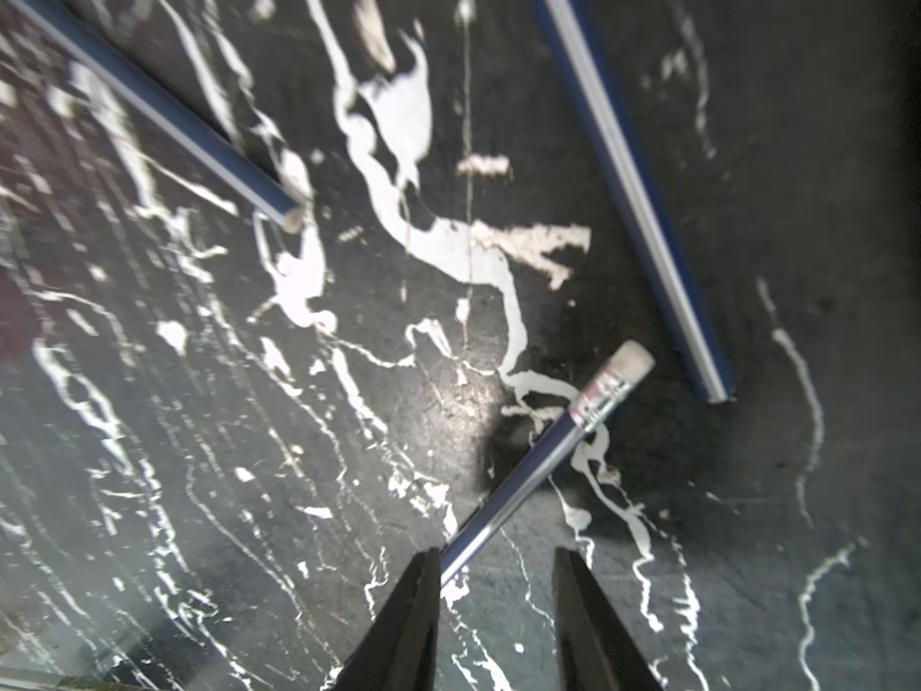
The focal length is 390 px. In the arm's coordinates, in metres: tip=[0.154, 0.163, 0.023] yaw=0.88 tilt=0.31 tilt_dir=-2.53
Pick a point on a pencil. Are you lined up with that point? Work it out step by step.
Pencil: pixel (552, 442)
Spot straight below the gripper: (517, 520)
Gap right in the image ≈ 0.009 m
Gap up in the image ≈ 0.028 m
Image right, in the arm's axes = (cos(yaw), sin(yaw)) = (cos(0.88), sin(0.88)) = (0.637, 0.771)
Image up, in the arm's axes = (-sin(yaw), cos(yaw)) = (-0.771, 0.637)
Move = gap right · image right + gap up · image up = 0.009 · (0.637, 0.771) + 0.028 · (-0.771, 0.637) = (-0.016, 0.025) m
New position = tip + move = (0.154, 0.163) + (-0.016, 0.025) = (0.138, 0.188) m
Length of the move = √((-0.016)² + 0.025²) = 0.030 m
Lined up (within 0.02 m)? 0.030 ≥ 0.02, so no
